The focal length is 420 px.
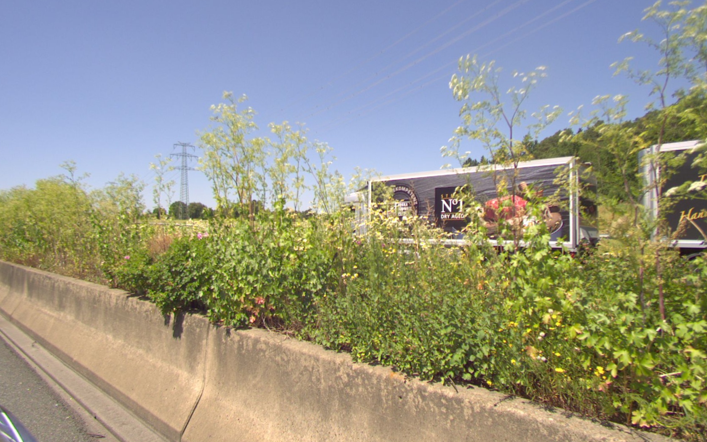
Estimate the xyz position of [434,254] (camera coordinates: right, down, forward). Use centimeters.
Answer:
(54, 21, 280)

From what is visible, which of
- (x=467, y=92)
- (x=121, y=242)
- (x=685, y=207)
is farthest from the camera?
(x=121, y=242)

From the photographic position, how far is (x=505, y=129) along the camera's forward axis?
2.40 meters

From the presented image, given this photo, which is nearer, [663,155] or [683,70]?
[663,155]

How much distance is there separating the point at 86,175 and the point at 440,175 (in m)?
11.3

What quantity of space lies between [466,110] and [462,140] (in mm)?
318

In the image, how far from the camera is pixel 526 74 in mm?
2237

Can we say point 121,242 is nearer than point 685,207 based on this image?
No

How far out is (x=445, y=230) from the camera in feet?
9.31

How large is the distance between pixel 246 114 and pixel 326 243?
4.38 ft

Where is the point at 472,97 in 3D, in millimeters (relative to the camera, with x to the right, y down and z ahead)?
(728, -735, 2573)

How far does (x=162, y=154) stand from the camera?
12.7 feet

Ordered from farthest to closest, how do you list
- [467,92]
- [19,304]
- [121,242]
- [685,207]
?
1. [19,304]
2. [121,242]
3. [467,92]
4. [685,207]

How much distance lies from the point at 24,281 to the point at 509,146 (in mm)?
7909

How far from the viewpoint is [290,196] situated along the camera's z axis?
11.6 feet

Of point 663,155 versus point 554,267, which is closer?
point 663,155

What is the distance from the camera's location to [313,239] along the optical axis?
9.54 feet

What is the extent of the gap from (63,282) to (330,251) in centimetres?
436

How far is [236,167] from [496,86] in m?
2.10

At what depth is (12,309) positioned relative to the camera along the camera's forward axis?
22.4 ft

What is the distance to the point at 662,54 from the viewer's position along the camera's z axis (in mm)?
2063

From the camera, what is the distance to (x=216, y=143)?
3386 mm

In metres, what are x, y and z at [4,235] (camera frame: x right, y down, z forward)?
(-7.47, 0.30, 8.84)
